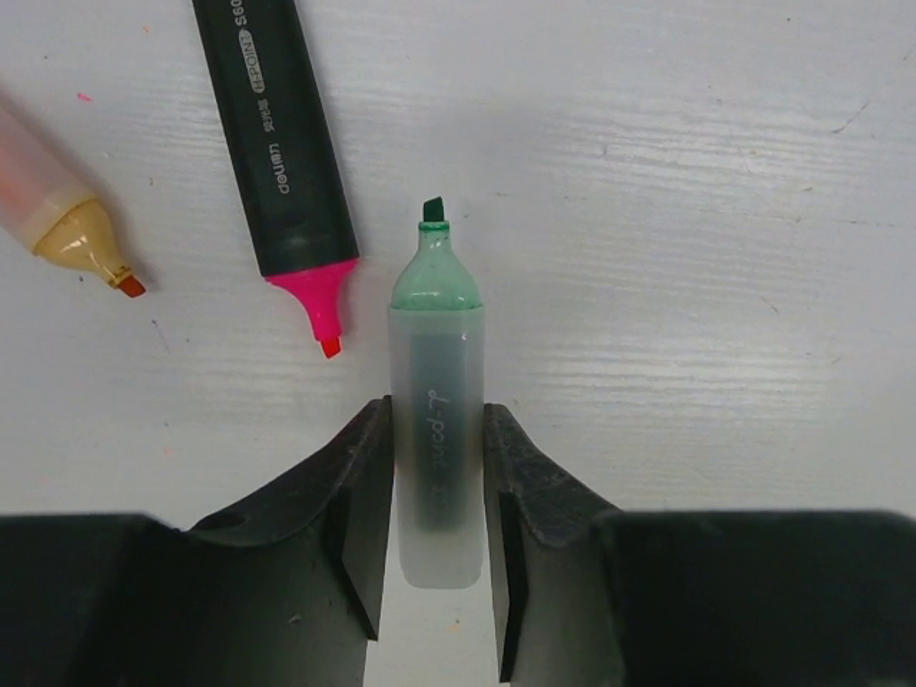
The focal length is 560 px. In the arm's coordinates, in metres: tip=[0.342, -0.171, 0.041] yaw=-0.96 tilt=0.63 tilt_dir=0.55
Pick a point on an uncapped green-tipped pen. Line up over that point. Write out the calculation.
Uncapped green-tipped pen: pixel (432, 345)
Going straight down, the gripper lands at: (440, 412)
Error right in the image: about -0.002 m
Error up in the image: about 0.022 m
Image right, in the arm's axes = (cos(yaw), sin(yaw)) = (cos(-0.96), sin(-0.96)) = (0.574, -0.819)
Image up, in the arm's axes = (-sin(yaw), cos(yaw)) = (0.819, 0.574)
Move = error right * image right + error up * image up = -0.002 * (0.574, -0.819) + 0.022 * (0.819, 0.574) = (0.017, 0.014) m
Goal = tip + move = (0.342, -0.171) + (0.017, 0.014) = (0.359, -0.157) m
Distance to move = sqrt(0.017^2 + 0.014^2) = 0.022 m
Lined up before moving (within 0.02 m)? 0.022 >= 0.02, so no
